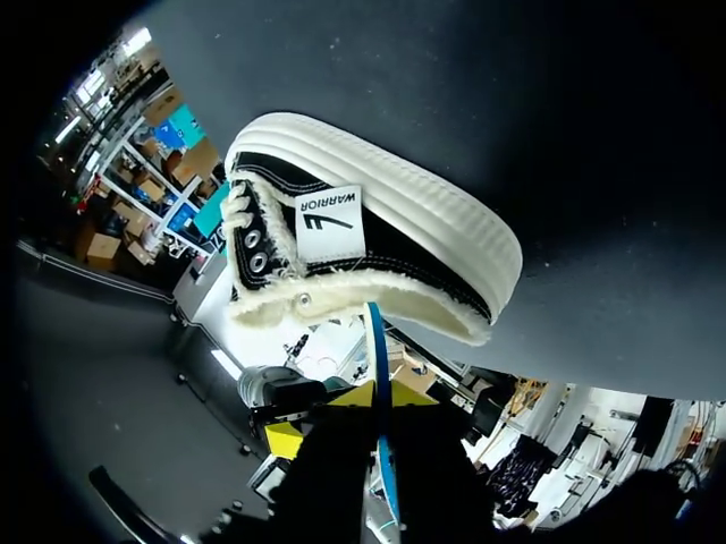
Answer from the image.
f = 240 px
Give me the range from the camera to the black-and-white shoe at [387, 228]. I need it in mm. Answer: about 104 mm
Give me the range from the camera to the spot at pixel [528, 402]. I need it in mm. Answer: about 2206 mm
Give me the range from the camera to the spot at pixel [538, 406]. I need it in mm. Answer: about 1311 mm
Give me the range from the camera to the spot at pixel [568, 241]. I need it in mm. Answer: about 76 mm
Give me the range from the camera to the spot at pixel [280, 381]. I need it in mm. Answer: about 264 mm
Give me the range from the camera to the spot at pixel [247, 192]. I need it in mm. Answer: about 135 mm
